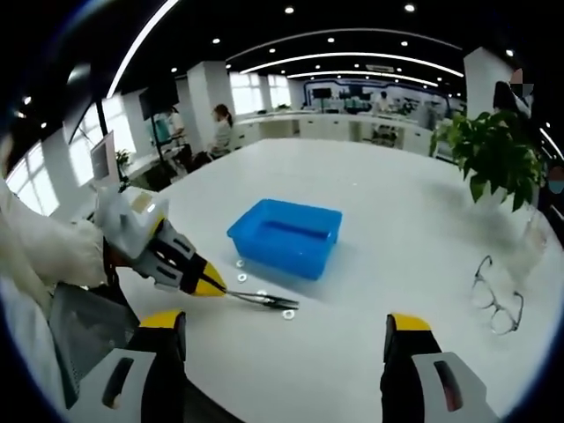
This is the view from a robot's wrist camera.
Along the camera's viewing axis, the surface at (382, 293) is 23.5 cm out.
The estimated depth of the surface at (349, 91) from the camera is 426.2 cm.
Seen from the camera, the surface at (280, 295) lies at a depth of 25.7 cm.
The distance between the lens and the surface at (362, 198) is 44.2 cm.
The distance from the camera to the surface at (301, 318) comes out to 22.4 cm.
